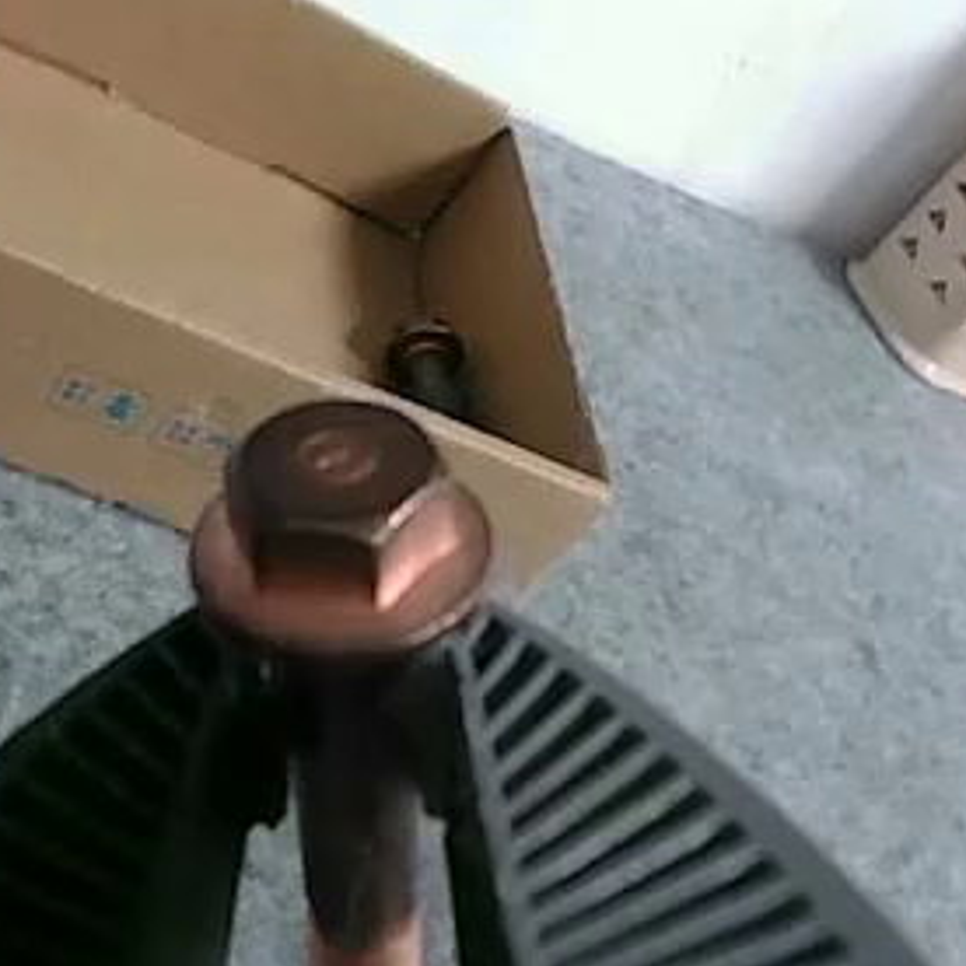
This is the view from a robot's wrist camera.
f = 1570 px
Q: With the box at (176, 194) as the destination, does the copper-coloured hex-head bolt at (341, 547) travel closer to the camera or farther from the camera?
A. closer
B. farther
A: B. farther
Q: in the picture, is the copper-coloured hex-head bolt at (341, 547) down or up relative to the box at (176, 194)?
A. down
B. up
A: A. down
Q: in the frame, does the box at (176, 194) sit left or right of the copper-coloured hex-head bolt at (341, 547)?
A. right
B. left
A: B. left
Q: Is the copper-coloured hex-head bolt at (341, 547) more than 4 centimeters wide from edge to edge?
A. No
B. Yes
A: A. No
